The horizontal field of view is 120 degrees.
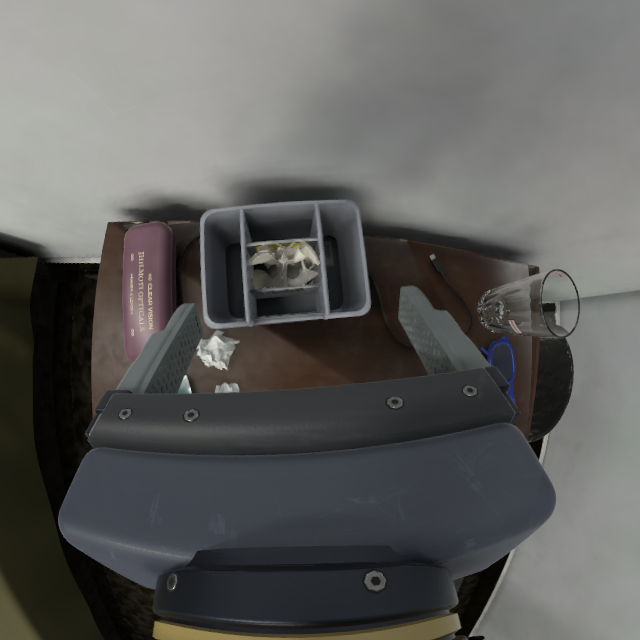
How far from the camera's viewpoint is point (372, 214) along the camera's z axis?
0.340 m

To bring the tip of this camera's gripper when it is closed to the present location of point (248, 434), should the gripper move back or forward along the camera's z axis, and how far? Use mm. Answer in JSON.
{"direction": "back", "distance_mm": 99}

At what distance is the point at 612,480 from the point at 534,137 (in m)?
0.830

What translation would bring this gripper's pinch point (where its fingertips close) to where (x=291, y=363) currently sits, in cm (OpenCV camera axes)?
(-1.9, 5.3, 16.8)

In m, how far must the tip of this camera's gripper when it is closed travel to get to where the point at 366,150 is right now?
0.143

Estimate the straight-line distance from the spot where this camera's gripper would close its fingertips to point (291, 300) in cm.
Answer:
17.0

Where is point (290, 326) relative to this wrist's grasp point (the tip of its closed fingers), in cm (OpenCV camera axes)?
(-2.0, 1.2, 16.9)

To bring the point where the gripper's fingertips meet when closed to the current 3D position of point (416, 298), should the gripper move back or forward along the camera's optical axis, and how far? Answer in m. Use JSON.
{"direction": "back", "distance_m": 0.018}

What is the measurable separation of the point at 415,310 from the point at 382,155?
0.148 metres

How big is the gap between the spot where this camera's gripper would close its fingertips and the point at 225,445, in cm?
10.7

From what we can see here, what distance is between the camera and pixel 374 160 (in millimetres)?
224

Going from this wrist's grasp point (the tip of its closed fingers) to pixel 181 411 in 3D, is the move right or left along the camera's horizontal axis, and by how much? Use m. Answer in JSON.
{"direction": "left", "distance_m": 0.024}

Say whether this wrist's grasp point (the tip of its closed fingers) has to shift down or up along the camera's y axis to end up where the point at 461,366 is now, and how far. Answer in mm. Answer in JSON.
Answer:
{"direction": "down", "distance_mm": 22}

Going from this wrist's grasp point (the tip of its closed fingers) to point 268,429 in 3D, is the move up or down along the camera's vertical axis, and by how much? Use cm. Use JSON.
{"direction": "down", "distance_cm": 3.0}

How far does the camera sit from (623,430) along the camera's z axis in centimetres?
44.3

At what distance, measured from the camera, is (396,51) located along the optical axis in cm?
11.0

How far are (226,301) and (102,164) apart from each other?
196 millimetres

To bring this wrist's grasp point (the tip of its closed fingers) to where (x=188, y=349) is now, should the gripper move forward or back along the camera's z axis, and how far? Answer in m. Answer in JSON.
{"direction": "back", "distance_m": 0.023}

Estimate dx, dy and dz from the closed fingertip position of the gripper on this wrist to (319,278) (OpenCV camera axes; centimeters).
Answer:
(1.1, -3.4, 12.0)

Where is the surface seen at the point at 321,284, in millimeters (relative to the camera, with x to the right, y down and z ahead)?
(1, -32, 274)
